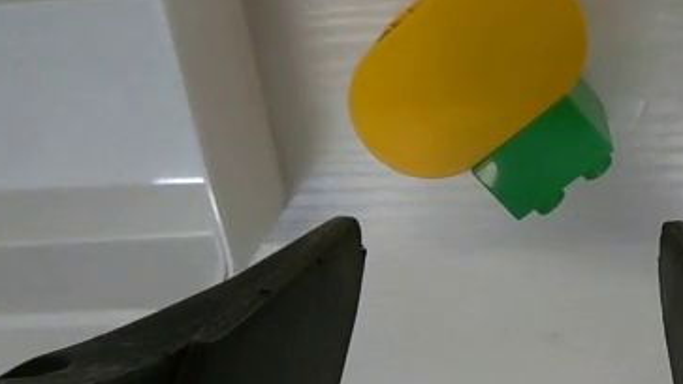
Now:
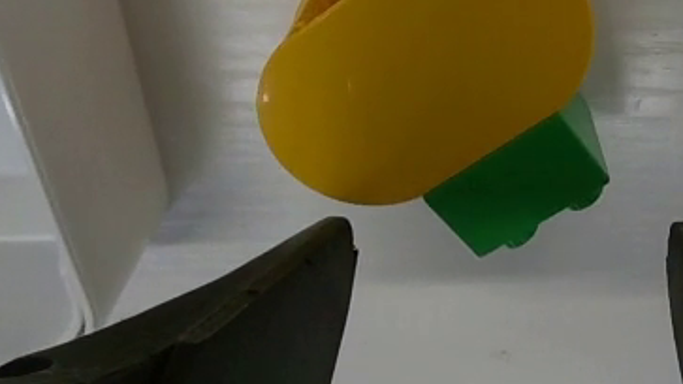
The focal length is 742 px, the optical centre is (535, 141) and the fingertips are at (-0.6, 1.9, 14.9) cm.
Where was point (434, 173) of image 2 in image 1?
[476, 150]
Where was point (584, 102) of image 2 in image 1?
[589, 88]
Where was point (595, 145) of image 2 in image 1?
[601, 122]
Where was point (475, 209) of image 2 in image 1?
[511, 180]
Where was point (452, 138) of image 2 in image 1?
[487, 120]
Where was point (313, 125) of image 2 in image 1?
[386, 115]
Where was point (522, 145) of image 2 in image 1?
[541, 125]
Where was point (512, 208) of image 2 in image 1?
[540, 177]
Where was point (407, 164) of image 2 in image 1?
[453, 144]
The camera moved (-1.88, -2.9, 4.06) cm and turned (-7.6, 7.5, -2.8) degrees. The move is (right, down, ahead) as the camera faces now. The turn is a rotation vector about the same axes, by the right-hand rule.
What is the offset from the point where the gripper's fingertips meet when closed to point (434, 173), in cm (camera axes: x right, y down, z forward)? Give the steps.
Same point in image 1: (476, 150)
Lens distortion: small
With the camera's turn undone = (476, 150) rotated by (7.6, -7.5, 2.8) degrees = (378, 45)
Disparity in y = 45 - 173 = -128 px
Pixels from centre = 45 - 141 = -96 px
Depth = (focal length * move down - pixels from centre * move ahead) / disparity = (742 * (-2.9) - (-96) * 4.06) / (-128) = (-2151.8 - (-389.76)) / (-128) = -1762.04 / (-128) = 13.8 cm
Right of the camera = (x - centre x) * depth / focal length = (434 - 535) * 13.8 / 742 = -1.9 cm
Down from the camera = (y - centre y) * depth / focal length = (173 - 141) * 13.8 / 742 = 0.6 cm
Offset = (right, down, depth) - fingertips = (-1.9, 0.6, 13.8) - (-0.6, 1.9, 14.9) = (-1.3, -1.3, -1.1) cm
Between the fingers? maybe
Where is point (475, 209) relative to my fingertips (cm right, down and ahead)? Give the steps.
Same point in image 1: (511, 180)
Lens distortion: small
With the camera's turn undone = (511, 180) rotated by (7.6, -7.5, 2.8) degrees = (413, 78)
Disparity in y = 78 - 209 = -131 px
Pixels from centre = 78 - 141 = -63 px
Depth = (focal length * move down - pixels from centre * move ahead) / disparity = (742 * (-2.9) - (-63) * 4.06) / (-131) = (-2151.8 - (-255.78)) / (-131) = -1896.02 / (-131) = 14.5 cm
Right of the camera = (x - centre x) * depth / focal length = (475 - 535) * 14.5 / 742 = -1.2 cm
Down from the camera = (y - centre y) * depth / focal length = (209 - 141) * 14.5 / 742 = 1.3 cm
Offset = (right, down, depth) - fingertips = (-1.2, 1.3, 14.5) - (-0.6, 1.9, 14.9) = (-0.6, -0.6, -0.4) cm
Between the fingers? yes
